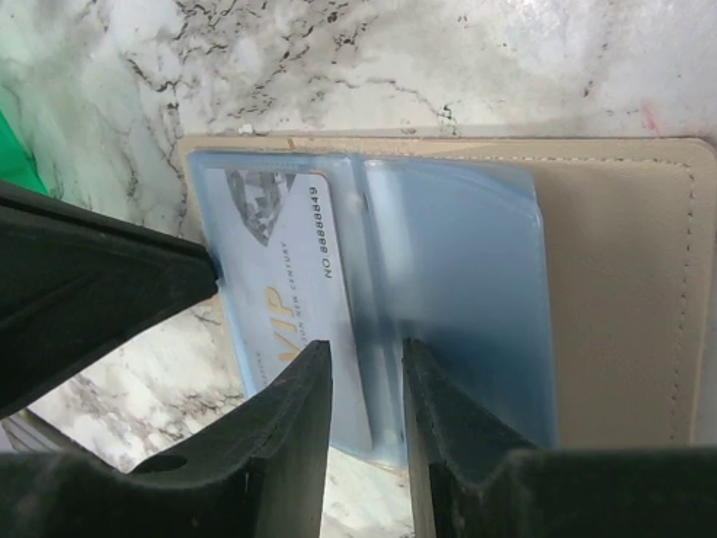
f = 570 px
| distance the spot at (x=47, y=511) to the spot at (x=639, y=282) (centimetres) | 10.0 |
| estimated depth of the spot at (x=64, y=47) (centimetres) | 22.9 |
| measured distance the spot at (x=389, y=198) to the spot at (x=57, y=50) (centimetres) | 17.5 |
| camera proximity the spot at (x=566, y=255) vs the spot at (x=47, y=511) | spot at (x=47, y=511) |
